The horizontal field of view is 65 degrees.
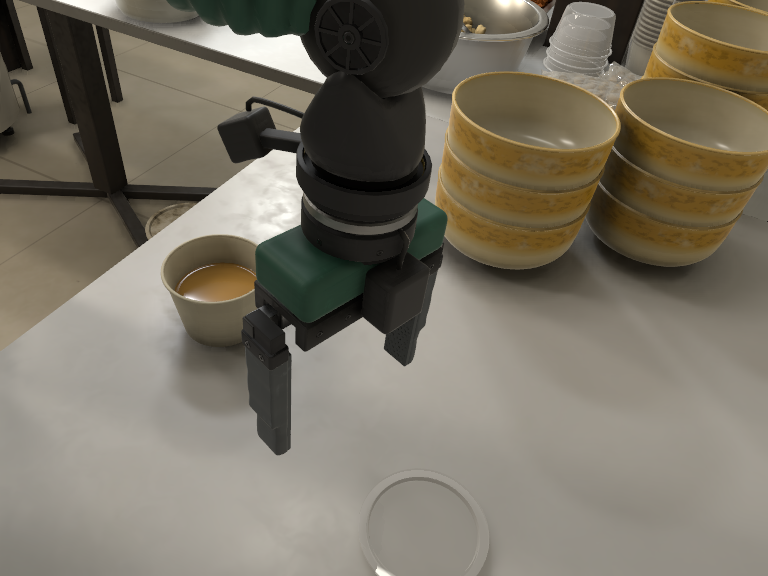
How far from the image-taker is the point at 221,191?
828 mm

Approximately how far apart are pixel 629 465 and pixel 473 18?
0.982 meters

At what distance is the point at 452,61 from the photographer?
1.050 m

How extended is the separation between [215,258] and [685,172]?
525 mm

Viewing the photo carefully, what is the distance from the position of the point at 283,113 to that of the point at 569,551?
2.453m

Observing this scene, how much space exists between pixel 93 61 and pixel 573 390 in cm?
174.9

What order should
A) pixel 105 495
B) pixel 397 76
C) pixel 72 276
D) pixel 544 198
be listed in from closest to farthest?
pixel 397 76, pixel 105 495, pixel 544 198, pixel 72 276

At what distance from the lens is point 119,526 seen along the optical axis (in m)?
0.483

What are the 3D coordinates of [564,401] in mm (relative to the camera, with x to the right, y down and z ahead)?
(184, 115, 618)

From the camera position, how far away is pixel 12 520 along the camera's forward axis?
0.478 meters

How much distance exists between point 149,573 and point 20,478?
14.4 cm

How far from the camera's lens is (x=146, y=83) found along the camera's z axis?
2752 millimetres

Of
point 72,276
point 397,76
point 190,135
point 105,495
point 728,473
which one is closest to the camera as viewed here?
point 397,76

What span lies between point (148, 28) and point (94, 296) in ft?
2.543

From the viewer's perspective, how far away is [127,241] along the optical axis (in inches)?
76.65

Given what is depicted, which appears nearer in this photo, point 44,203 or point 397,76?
point 397,76

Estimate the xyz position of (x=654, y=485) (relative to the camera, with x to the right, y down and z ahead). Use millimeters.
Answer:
(248, 181, 556)

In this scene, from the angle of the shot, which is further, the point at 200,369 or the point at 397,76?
the point at 200,369

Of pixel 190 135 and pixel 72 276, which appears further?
pixel 190 135

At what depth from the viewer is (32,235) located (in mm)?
1924

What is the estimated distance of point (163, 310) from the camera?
0.657m

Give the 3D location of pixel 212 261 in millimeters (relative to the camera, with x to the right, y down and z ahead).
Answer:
(-185, -29, 656)

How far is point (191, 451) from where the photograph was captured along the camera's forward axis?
537 mm
